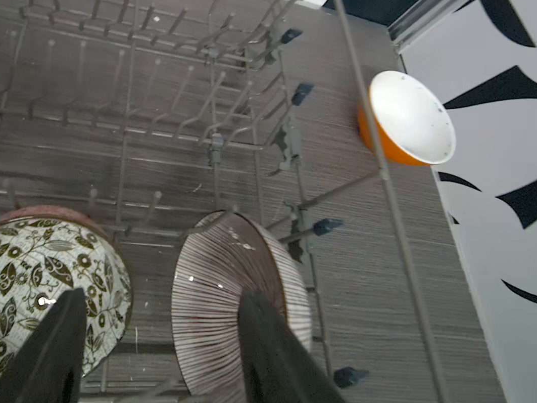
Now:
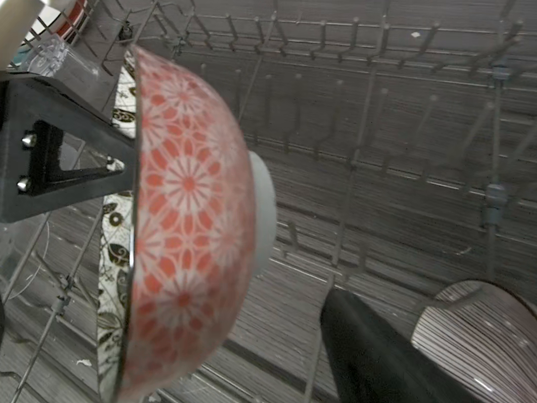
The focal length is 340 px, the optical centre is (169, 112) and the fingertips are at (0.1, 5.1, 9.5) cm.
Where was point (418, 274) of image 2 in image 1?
[175, 211]
